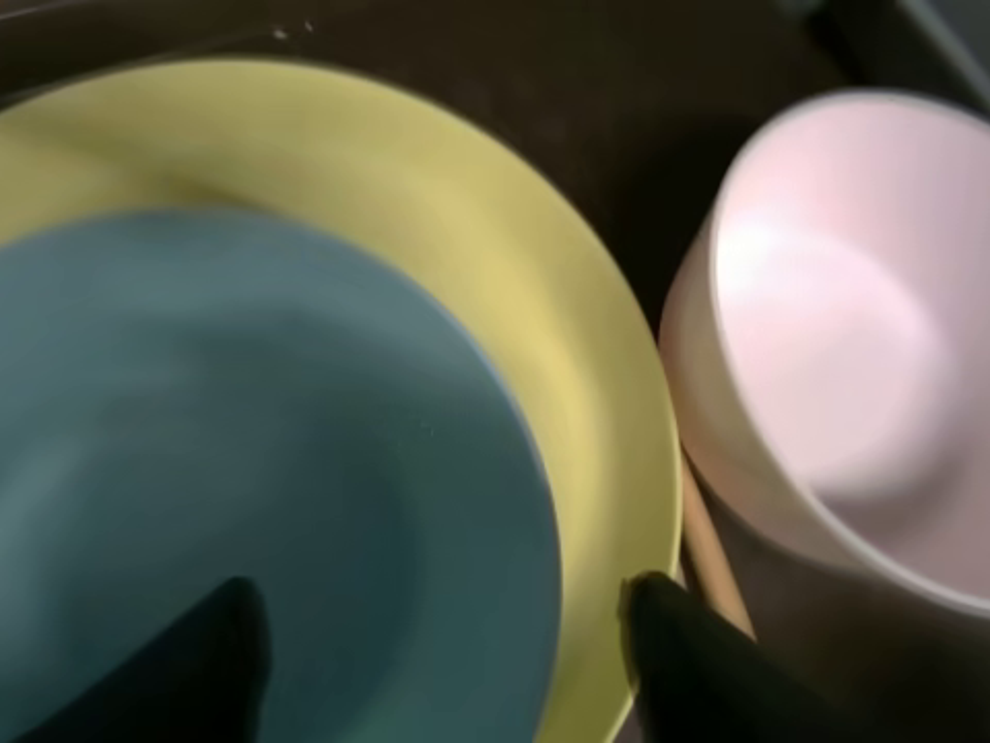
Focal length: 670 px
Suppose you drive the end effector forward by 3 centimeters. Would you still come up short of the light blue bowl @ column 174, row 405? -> yep
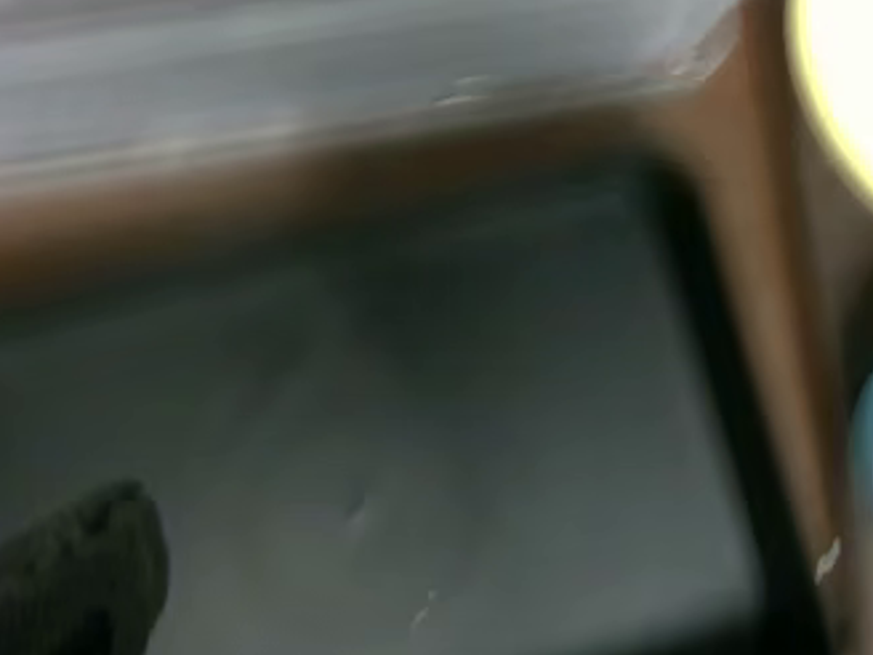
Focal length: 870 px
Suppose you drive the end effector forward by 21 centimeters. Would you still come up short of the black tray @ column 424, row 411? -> nope
